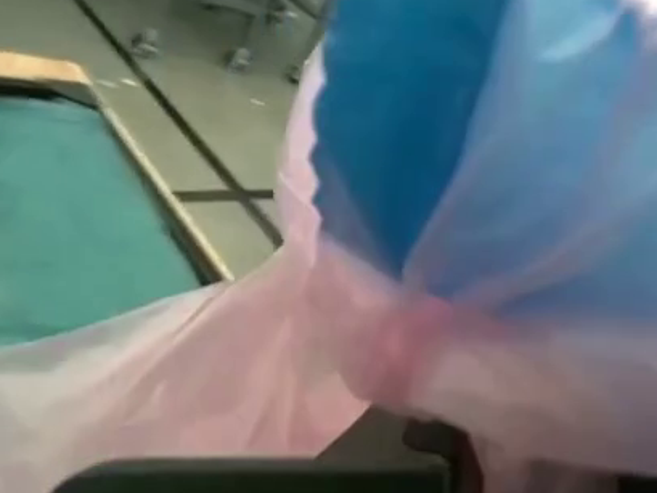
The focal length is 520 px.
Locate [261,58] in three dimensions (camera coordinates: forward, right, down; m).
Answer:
(3.675, -0.444, -1.283)

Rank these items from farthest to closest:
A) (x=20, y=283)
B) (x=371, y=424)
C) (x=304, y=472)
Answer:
(x=20, y=283) → (x=371, y=424) → (x=304, y=472)

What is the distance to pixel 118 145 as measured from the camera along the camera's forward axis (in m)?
0.672

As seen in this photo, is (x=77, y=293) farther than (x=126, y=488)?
Yes

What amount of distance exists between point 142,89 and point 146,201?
2.322 metres

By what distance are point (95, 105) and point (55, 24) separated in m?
2.547

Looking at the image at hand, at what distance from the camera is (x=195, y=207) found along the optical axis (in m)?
2.104

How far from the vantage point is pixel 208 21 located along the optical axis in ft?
12.509

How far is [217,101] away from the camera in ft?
9.571

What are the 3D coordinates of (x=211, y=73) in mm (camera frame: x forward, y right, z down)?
(3158, -663, -1005)

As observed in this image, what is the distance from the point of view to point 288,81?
3.577 metres

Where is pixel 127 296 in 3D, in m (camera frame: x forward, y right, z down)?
(0.492, -0.176, 0.045)

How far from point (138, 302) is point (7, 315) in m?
0.096

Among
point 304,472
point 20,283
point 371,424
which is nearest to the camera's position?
point 304,472

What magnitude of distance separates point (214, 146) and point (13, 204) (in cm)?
205.5

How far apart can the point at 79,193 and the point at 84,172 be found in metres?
0.038

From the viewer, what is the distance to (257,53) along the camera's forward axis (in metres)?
3.725

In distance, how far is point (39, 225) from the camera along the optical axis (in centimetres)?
51.6

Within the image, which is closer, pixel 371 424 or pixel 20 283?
pixel 371 424

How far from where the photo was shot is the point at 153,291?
0.506 meters

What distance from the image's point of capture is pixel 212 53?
3.404 meters

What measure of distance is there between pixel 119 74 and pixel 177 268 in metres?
2.500
